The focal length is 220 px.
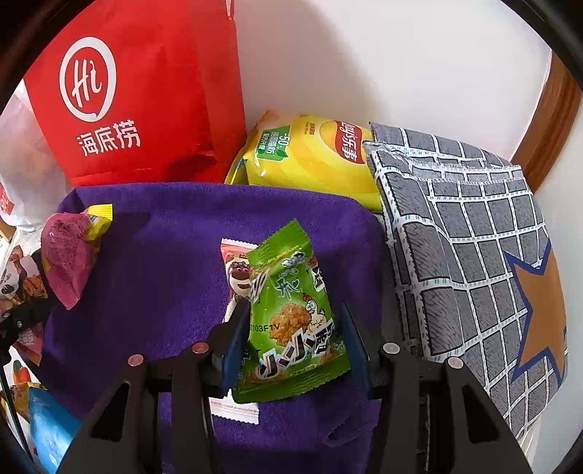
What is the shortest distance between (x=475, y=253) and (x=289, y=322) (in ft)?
0.589

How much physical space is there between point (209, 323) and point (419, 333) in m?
0.135

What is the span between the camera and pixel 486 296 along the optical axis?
0.137 m

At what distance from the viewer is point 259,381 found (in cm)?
9.4

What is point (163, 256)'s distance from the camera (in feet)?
0.546

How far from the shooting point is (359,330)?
84 millimetres

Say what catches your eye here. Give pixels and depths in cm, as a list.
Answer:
- grey checked cloth (473, 255): 15.6 cm
- purple cloth (156, 277): 15.6 cm
- small pink bear sachet (235, 277): 14.0 cm
- yellow chip bag (309, 157): 18.4 cm
- green chicken snack packet (291, 321): 9.8 cm

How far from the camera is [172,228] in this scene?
179mm

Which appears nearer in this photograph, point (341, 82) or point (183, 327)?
point (183, 327)

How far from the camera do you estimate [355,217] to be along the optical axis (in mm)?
162

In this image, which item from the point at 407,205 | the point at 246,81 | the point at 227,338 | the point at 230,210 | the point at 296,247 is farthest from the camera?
the point at 246,81

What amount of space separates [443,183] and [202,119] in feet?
0.704

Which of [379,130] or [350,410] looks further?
[379,130]

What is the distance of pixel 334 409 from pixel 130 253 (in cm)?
20.2

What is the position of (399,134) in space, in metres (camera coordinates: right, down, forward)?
(0.104, -0.114, 0.188)

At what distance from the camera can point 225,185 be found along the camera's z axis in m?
0.170

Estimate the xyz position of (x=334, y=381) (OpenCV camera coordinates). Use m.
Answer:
(0.022, 0.074, 0.108)

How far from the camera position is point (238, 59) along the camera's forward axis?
16.1 centimetres
